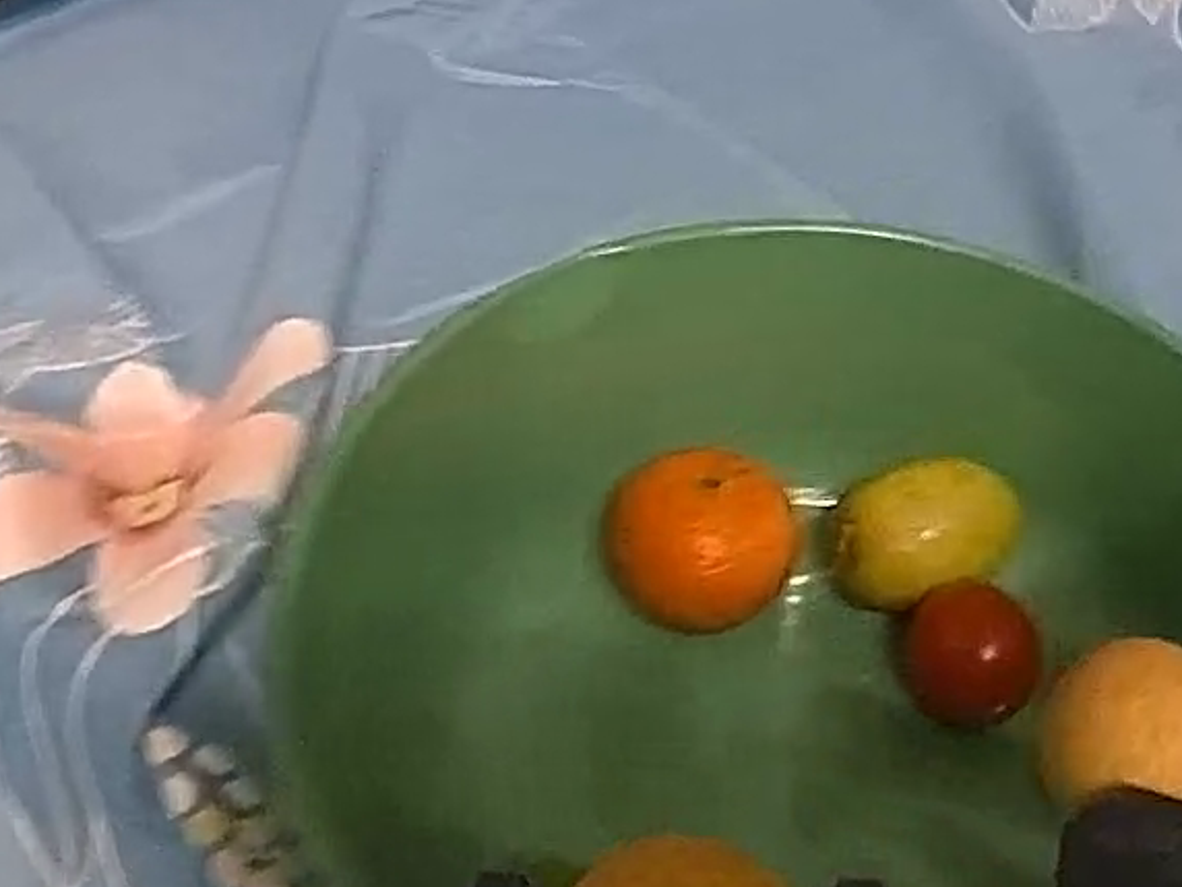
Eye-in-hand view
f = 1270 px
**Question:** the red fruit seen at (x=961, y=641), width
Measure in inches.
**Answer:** Maybe 1.2 in.

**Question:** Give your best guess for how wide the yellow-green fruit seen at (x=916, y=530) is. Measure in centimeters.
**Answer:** Best guess: 2.9 cm.

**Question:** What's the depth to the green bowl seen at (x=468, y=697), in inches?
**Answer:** Roughly 10.4 in.

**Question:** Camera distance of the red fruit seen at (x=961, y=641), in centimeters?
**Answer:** It's about 26.8 cm away.

